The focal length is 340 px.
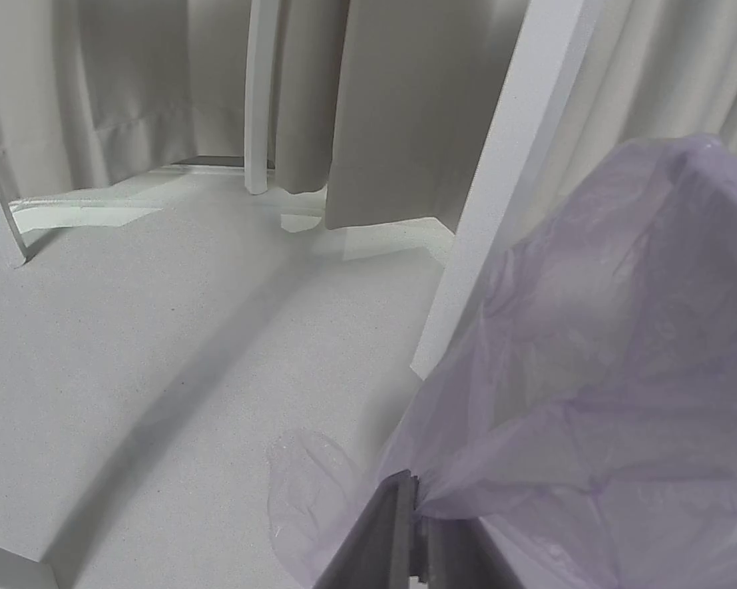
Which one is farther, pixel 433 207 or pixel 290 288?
pixel 433 207

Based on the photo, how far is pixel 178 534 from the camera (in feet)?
0.599

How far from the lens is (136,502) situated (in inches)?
7.57

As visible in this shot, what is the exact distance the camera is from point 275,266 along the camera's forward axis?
1.249 ft

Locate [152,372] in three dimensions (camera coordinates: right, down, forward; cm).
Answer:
(-18.3, 6.4, 26.6)

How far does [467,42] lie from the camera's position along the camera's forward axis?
0.310 meters

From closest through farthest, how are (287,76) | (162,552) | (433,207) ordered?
(162,552) → (287,76) → (433,207)

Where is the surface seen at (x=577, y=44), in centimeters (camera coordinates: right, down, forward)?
(9.1, -11.4, 11.7)

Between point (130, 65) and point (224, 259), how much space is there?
28.8 cm

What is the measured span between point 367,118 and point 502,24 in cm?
18.1

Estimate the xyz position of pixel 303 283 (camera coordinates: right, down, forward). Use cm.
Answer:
(-6.9, -1.1, 36.7)

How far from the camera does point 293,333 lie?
12.41 inches

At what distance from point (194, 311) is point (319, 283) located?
0.425 ft

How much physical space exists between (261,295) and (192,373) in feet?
0.344

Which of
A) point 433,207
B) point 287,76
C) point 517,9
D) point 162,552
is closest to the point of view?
point 162,552

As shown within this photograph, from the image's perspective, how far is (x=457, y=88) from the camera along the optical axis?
0.346 m

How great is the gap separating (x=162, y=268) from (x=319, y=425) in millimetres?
252

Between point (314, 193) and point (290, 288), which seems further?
point (314, 193)

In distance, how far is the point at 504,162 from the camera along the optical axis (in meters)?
0.162

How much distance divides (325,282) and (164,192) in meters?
0.316

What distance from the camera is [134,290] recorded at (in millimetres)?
327

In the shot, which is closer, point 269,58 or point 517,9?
point 517,9

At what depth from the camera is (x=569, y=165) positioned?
1.219ft
